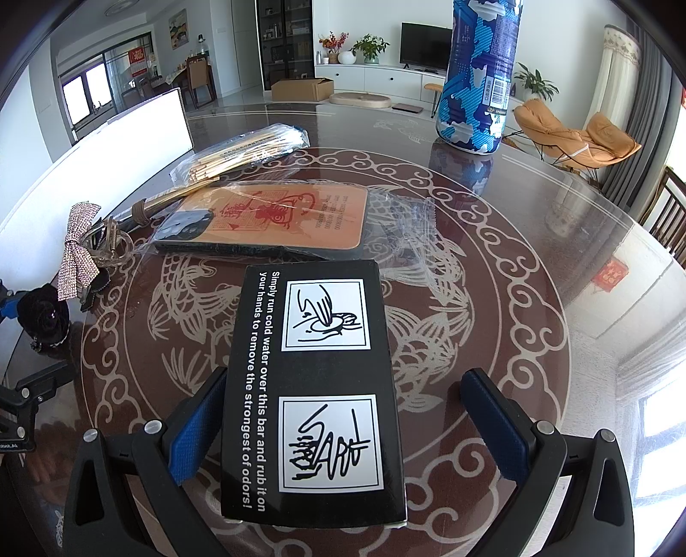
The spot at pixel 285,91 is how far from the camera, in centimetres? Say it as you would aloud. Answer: two hundred fourteen centimetres
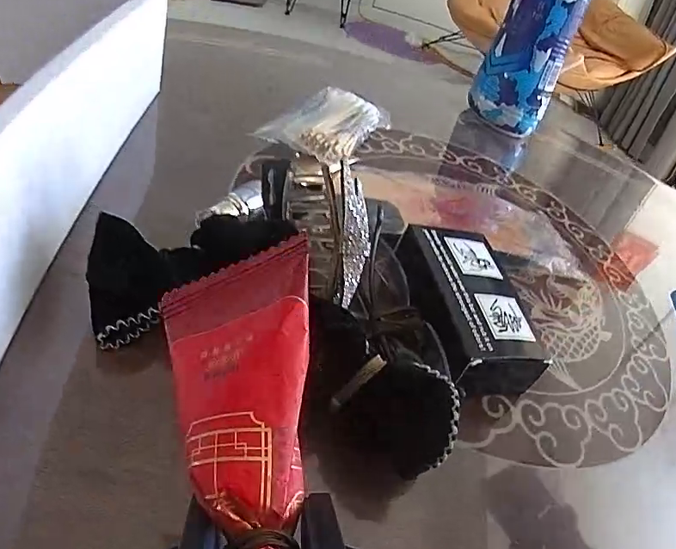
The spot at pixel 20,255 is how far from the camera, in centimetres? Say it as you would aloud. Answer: twenty-one centimetres
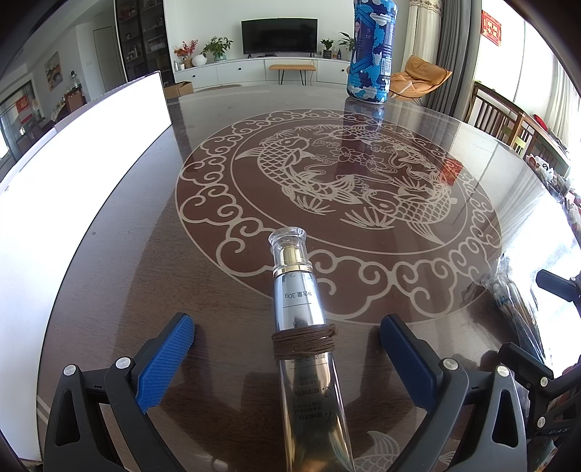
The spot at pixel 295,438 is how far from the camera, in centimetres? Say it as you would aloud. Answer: seven centimetres
